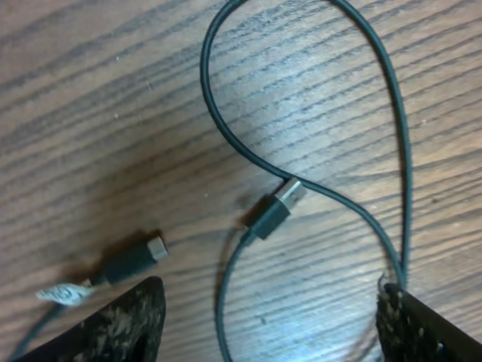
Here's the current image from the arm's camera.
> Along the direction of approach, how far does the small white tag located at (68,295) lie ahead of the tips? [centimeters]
About 3.4 cm.
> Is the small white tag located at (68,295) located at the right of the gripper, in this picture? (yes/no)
No.
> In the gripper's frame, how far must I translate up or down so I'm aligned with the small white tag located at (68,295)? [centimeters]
Down 3.4 cm.
